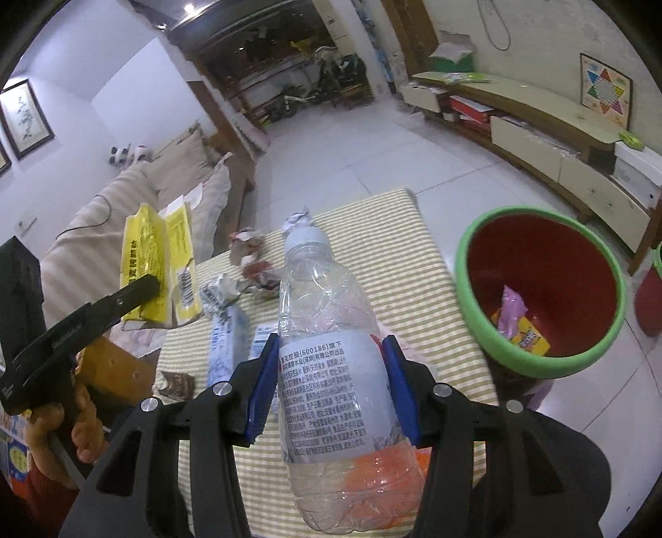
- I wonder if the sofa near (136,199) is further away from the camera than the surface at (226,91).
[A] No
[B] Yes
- A
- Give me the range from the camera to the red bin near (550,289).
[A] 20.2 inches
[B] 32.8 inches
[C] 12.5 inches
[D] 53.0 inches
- C
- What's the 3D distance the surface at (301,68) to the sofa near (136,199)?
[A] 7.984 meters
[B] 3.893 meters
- B
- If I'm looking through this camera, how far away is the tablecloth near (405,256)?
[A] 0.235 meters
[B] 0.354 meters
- B
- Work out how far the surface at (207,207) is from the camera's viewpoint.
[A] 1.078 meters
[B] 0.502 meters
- A
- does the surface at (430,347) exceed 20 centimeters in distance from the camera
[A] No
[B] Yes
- B
